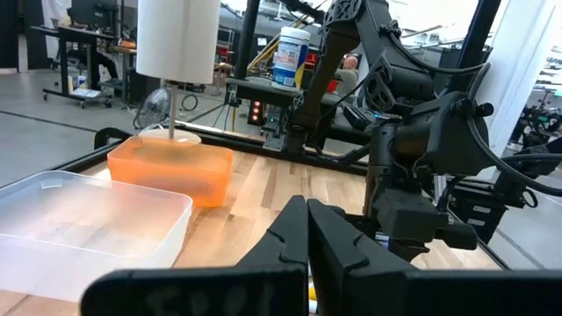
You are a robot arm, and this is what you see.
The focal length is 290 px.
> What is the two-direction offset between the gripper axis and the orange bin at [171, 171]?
Left: 175 mm; down: 101 mm.
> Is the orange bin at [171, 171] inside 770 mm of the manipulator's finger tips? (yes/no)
Yes.
